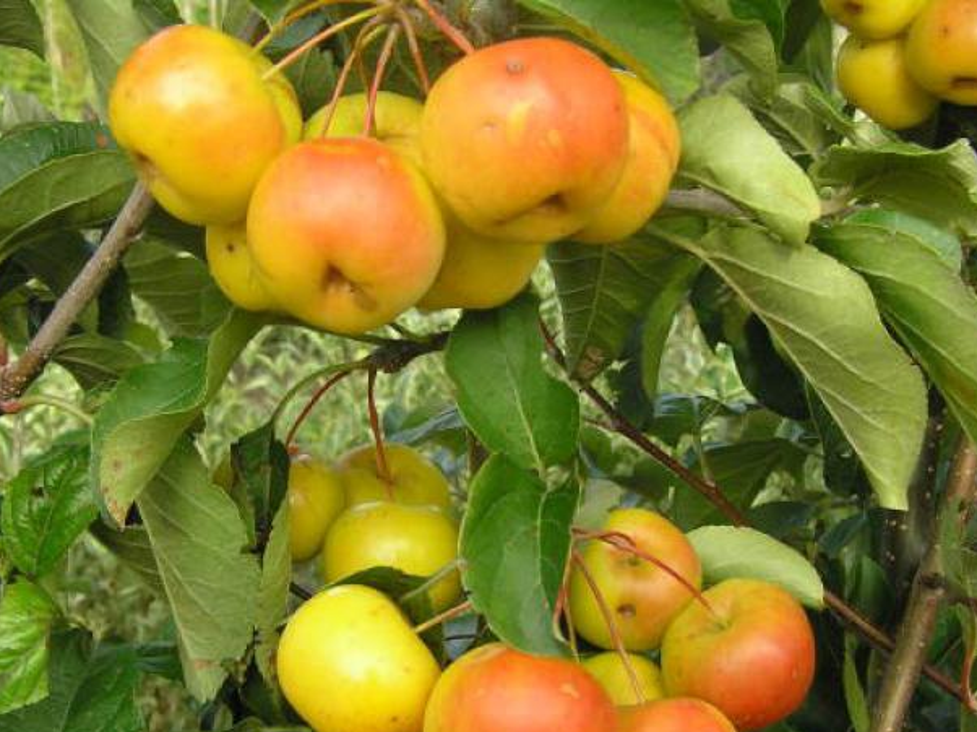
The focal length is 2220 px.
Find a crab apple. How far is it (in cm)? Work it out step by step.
Pixel: (526, 138)
Edges: (435, 189), (619, 86)
Size in pixels = √((619 − 435)² + (189 − 86)²) = 211 px
Physical size ≈ 3.9 cm
Distance from the camera = focal length × physical size ÷ size in pixels = 2220 × 3.9 ÷ 211 = 41.0 cm
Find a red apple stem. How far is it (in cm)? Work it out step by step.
Pixel: (611, 627)
Edges: (572, 551), (645, 703)
Size in pixels = √((645 − 572)² + (703 − 551)²) = 169 px
Physical size ≈ 3.6 cm
Distance from the camera = focal length × physical size ÷ size in pixels = 2220 × 3.6 ÷ 169 = 47.3 cm
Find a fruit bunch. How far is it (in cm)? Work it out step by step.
Pixel: (391, 171)
Edges: (138, 171), (669, 176)
Size in pixels = √((669 − 138)² + (176 − 171)²) = 531 px
Physical size ≈ 10.1 cm
Distance from the camera = focal length × physical size ÷ size in pixels = 2220 × 10.1 ÷ 531 = 42.2 cm
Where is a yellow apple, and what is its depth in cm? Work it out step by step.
Pixel: (202, 120)
Edges: (166, 28), (239, 221)
Size in pixels = √((239 − 166)² + (221 − 28)²) = 206 px
Physical size ≈ 3.9 cm
Distance from the camera = focal length × physical size ÷ size in pixels = 2220 × 3.9 ÷ 206 = 42.0 cm
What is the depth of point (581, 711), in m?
0.436
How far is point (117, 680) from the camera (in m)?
0.534
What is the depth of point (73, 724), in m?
0.531
